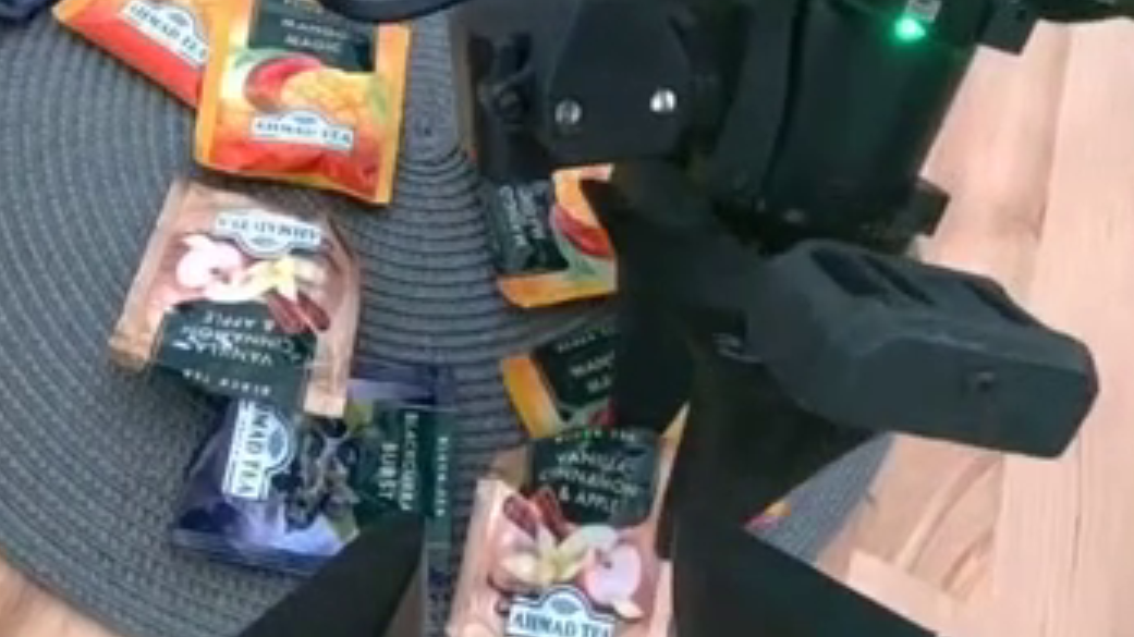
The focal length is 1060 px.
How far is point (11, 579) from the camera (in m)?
0.274
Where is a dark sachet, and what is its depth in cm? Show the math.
Location: (302, 475)
Opposite edges: (194, 467), (449, 467)
Size in pixels = 449 - 194 = 255 px
Physical size ≈ 7.2 cm
Depth = focal length × physical size / size in pixels = 1060 × 7.2 / 255 = 29.9 cm
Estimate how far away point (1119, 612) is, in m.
0.345
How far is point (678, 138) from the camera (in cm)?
21.5
